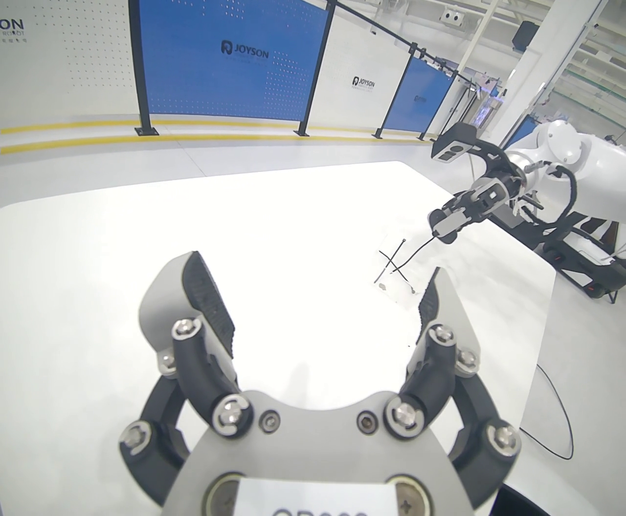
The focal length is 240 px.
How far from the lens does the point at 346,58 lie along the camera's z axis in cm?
225.1

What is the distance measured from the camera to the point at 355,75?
244.3 cm

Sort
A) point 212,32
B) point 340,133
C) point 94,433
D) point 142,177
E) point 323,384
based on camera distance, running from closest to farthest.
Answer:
point 94,433
point 323,384
point 142,177
point 212,32
point 340,133

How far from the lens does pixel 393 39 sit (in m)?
2.821

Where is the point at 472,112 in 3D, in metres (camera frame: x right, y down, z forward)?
(2.641, -2.491, 3.824)

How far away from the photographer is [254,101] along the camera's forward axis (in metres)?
1.984

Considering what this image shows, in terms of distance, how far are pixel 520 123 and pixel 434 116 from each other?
1.348 metres

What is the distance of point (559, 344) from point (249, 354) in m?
1.934

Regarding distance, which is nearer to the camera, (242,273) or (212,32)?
(242,273)

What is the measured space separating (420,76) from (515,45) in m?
1.846

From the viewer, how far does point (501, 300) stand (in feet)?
1.403

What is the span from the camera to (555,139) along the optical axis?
1.060 feet

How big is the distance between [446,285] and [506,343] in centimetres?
36.3

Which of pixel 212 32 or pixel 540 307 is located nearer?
pixel 540 307

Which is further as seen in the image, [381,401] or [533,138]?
[533,138]

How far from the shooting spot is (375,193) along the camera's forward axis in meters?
0.596

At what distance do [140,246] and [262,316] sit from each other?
183 mm

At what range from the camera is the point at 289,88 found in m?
2.088

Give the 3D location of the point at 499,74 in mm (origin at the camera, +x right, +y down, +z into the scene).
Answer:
(3003, -3054, 3566)

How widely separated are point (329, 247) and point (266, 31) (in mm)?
2157

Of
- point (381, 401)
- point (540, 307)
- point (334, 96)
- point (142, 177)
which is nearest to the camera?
point (381, 401)

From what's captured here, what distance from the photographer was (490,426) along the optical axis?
66mm

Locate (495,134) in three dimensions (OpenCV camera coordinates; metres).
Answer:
(2.900, -2.030, 3.644)
